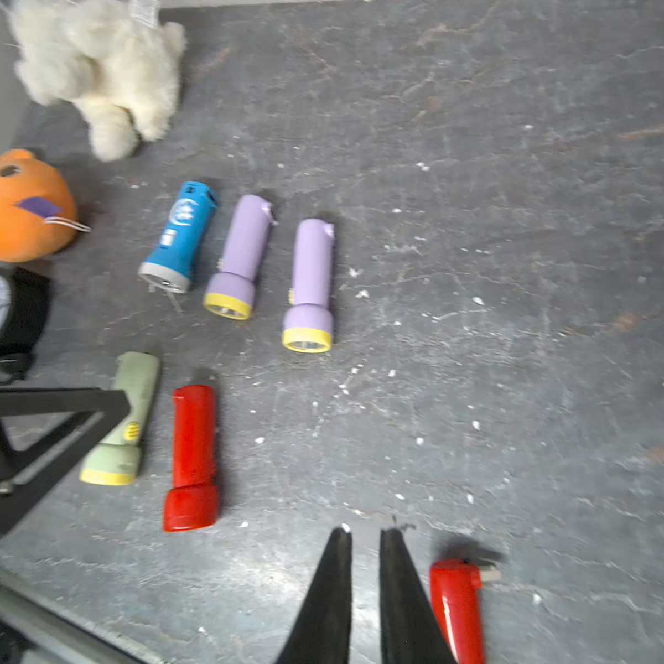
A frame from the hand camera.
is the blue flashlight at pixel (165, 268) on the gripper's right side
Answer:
No
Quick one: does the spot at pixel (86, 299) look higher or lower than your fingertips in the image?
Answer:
In the image, the spot at pixel (86, 299) appears higher than the fingertips.
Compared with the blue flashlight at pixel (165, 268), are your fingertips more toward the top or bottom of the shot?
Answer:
The fingertips are nearer the bottom of the shot than the blue flashlight at pixel (165, 268).
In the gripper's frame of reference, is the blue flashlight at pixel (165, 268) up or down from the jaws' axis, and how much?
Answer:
Move the gripper 1.1 inches down.
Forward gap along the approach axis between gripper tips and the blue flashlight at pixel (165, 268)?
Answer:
12.1 inches more.
